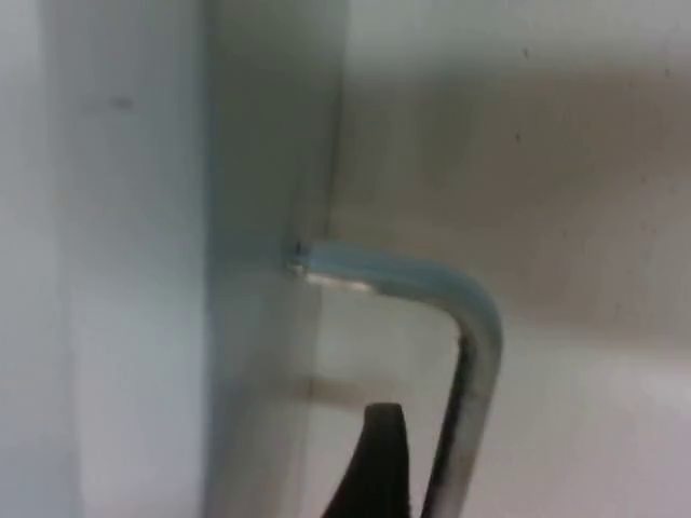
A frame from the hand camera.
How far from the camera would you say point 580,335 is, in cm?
12.2 cm
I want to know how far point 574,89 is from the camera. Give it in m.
0.106 m
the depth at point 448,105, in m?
0.112 m
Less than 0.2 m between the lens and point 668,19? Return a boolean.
True
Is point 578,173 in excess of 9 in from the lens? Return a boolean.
False
